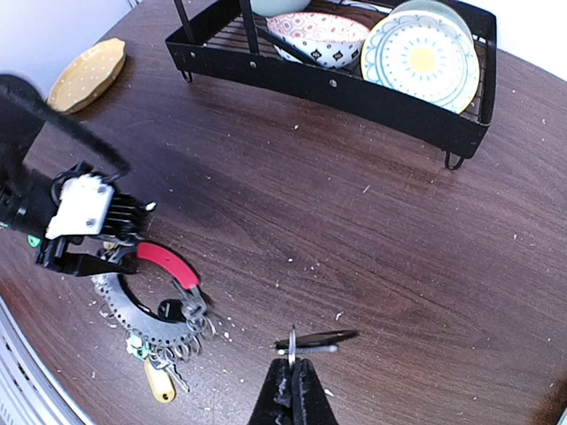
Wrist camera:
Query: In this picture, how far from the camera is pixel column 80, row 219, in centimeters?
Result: 18.8 centimeters
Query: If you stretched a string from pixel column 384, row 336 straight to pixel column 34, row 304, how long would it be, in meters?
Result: 0.434 meters
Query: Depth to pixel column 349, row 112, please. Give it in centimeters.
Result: 30.0 centimeters
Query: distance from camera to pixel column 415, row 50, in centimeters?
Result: 28.3 centimeters
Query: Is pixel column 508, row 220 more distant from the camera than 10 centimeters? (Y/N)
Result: Y
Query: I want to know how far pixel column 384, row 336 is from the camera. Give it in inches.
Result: 9.2 inches
